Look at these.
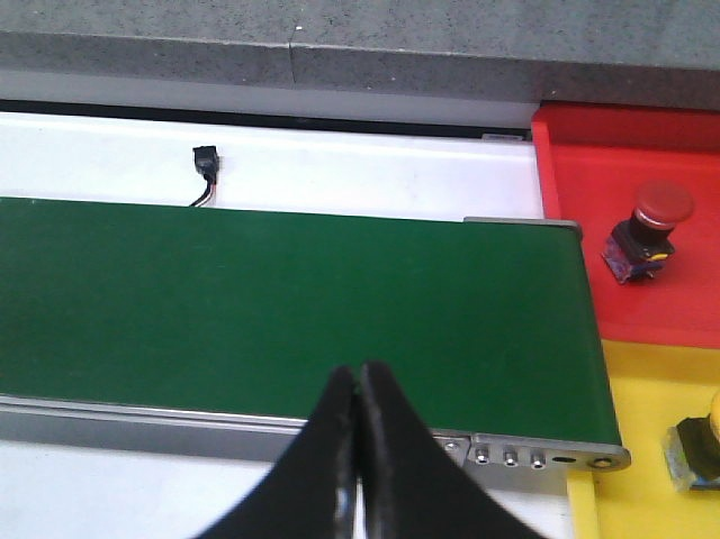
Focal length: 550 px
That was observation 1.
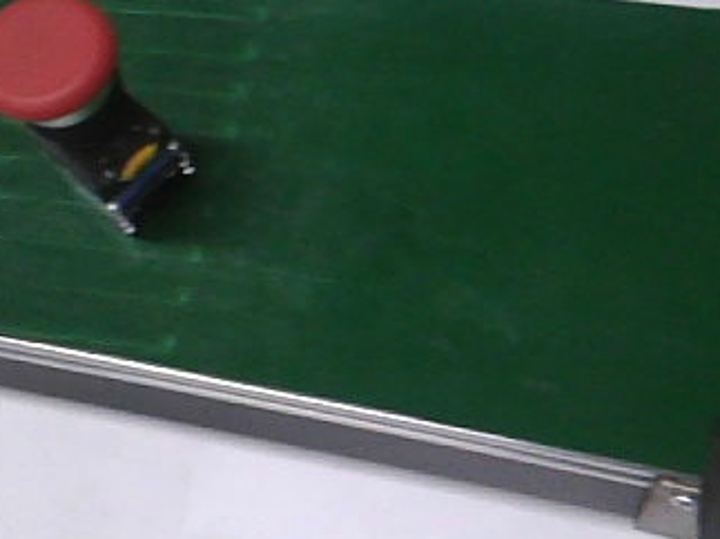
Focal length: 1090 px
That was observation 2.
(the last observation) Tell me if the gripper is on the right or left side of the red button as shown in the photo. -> right
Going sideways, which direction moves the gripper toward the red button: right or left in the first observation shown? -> right
